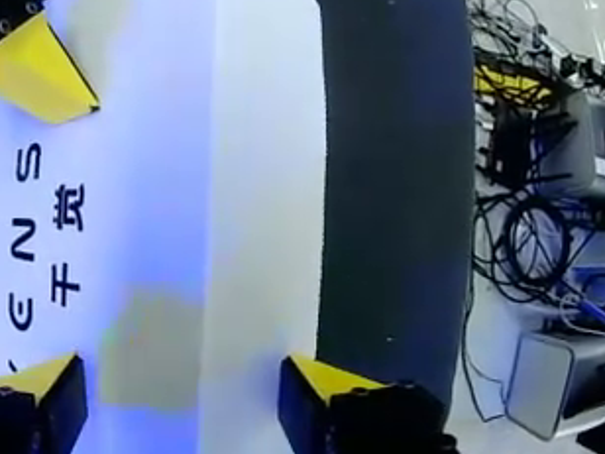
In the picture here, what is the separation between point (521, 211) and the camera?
3.112 feet

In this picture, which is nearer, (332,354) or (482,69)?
(332,354)

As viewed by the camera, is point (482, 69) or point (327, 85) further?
point (482, 69)

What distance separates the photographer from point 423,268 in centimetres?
21.2

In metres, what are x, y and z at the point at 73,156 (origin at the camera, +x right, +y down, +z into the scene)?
(-0.069, -0.022, 0.111)

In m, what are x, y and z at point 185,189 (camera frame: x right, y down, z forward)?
(-0.029, -0.009, 0.100)

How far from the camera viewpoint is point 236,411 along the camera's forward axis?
106mm

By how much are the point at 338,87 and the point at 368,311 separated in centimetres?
11.4

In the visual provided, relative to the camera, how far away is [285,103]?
0.402 feet

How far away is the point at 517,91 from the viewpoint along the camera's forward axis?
3.374ft

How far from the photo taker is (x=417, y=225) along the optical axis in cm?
21.2

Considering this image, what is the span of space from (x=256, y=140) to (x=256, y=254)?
0.101 ft

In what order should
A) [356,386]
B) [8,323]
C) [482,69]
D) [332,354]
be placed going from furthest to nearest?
[482,69], [332,354], [8,323], [356,386]

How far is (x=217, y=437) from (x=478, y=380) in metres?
1.017

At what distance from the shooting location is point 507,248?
0.938 meters

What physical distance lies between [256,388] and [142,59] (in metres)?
0.100

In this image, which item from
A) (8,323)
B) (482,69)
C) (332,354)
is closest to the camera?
(8,323)

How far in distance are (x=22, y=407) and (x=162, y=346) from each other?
4.0 cm

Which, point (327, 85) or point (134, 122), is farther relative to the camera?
point (327, 85)

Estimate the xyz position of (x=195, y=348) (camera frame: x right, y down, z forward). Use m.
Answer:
(-0.025, 0.030, 0.097)

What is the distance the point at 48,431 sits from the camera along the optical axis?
0.223 feet

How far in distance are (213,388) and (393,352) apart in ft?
0.432

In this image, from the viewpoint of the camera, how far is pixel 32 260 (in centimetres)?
11.4
